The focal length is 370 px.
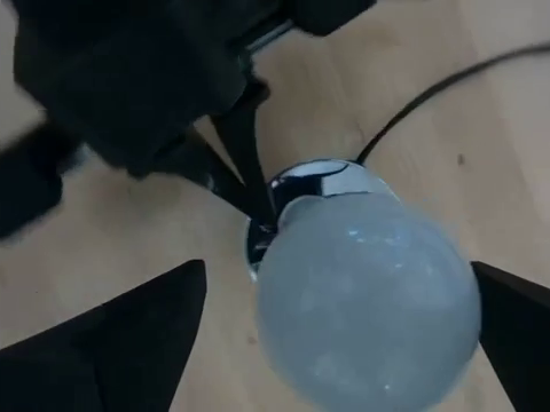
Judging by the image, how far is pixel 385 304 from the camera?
84mm

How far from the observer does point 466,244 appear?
0.752 ft

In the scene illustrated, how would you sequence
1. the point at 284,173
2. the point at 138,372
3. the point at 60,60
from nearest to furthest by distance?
the point at 138,372 < the point at 60,60 < the point at 284,173

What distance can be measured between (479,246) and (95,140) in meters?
0.222

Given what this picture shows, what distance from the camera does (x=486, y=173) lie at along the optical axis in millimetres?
227

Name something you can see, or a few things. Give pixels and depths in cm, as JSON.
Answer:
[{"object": "lightbulb", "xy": [369, 300], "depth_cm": 8.4}]

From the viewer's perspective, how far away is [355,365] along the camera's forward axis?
0.085m

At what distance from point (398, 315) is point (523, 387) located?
0.100ft

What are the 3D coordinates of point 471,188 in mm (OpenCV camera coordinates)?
(125, -11, 228)

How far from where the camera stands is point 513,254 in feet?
0.747

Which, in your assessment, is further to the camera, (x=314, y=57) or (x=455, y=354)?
(x=314, y=57)

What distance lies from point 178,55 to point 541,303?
0.100m

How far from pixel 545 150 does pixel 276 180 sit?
0.566 feet

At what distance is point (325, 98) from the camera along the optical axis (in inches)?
9.05

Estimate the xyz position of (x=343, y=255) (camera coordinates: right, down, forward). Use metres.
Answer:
(0.016, 0.012, 0.087)

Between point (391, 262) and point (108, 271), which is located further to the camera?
point (108, 271)

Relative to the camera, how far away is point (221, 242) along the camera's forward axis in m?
0.236

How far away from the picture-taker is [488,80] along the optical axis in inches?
8.83
